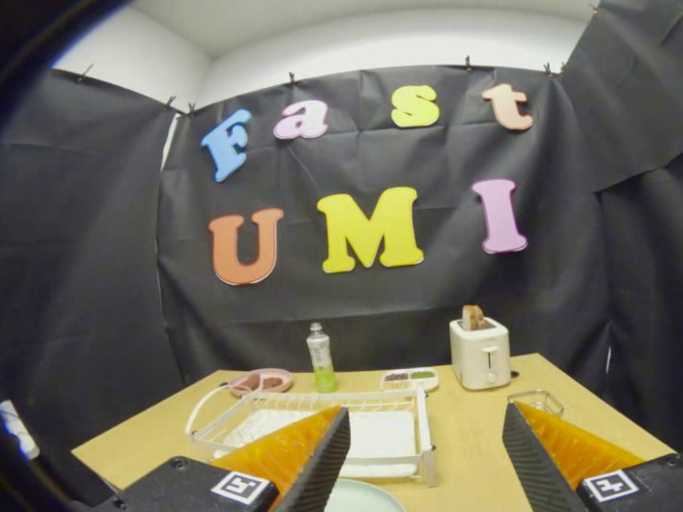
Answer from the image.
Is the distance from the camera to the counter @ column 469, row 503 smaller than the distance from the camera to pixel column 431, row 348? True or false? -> true
